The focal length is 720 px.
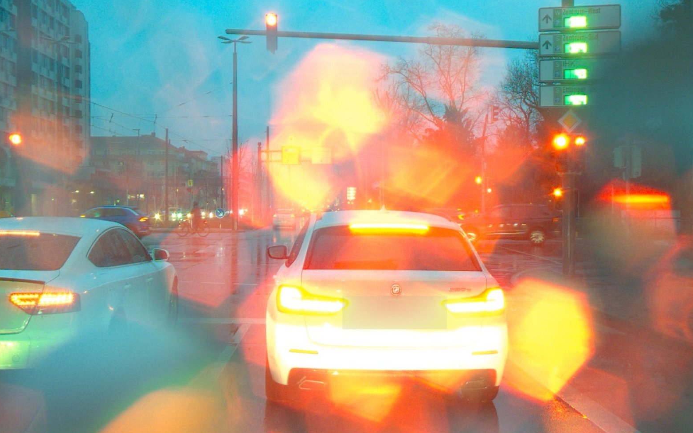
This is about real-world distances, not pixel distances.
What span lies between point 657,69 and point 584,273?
12696 mm

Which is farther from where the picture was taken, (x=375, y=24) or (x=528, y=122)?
(x=528, y=122)

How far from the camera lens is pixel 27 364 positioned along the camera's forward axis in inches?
198

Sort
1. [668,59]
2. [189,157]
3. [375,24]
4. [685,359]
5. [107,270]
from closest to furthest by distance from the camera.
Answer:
1. [375,24]
2. [107,270]
3. [685,359]
4. [668,59]
5. [189,157]

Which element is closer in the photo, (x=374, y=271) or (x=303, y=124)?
(x=374, y=271)

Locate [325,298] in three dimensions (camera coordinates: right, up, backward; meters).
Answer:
(-0.15, -0.53, -4.88)

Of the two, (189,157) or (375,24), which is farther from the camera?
(189,157)

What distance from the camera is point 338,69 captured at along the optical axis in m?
68.4

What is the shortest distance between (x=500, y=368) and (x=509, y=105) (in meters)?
12.6

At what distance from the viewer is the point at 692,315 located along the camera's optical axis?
9.73 m

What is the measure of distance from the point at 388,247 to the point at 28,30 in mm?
16168

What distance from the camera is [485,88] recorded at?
1669 centimetres

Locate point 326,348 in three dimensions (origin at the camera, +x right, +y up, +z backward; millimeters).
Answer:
(-129, -833, -4771)

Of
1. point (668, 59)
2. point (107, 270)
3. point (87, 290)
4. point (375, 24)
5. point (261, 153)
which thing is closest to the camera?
point (375, 24)

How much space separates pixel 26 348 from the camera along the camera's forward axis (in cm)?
497

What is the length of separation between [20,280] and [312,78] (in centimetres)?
6467

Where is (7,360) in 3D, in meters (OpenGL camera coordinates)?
(-2.33, -0.95, -4.92)

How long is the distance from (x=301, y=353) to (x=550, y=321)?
1.70m

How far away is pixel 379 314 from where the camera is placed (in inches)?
191

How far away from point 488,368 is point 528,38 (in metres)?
12.9

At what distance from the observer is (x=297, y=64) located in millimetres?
68113

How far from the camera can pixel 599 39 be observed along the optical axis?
53.0 ft

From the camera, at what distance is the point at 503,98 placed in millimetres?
16641
